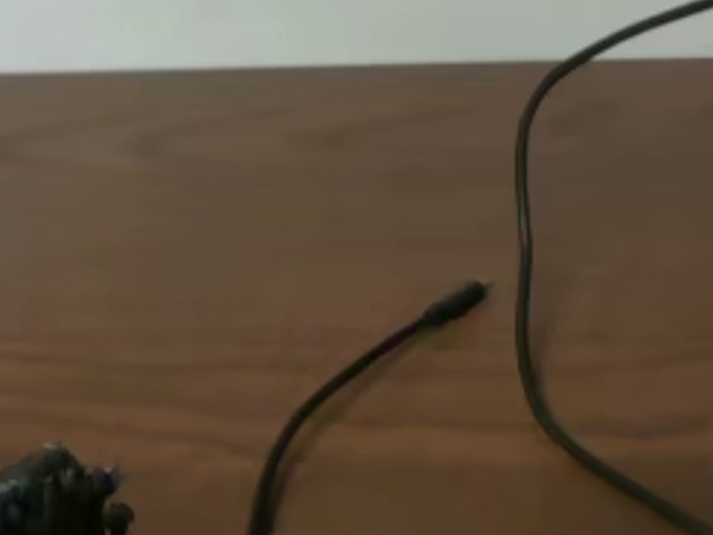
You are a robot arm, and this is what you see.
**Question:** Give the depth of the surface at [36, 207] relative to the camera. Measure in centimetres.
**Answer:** around 52.7 centimetres

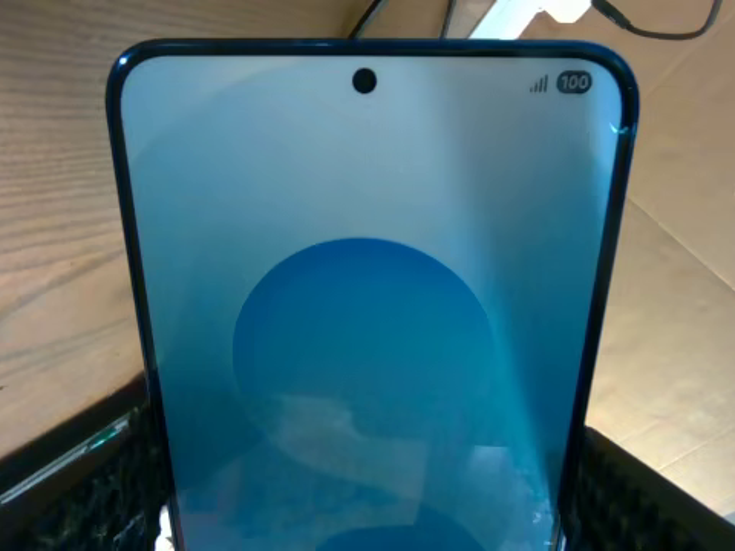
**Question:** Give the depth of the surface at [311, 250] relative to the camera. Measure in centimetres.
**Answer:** around 7.3 centimetres

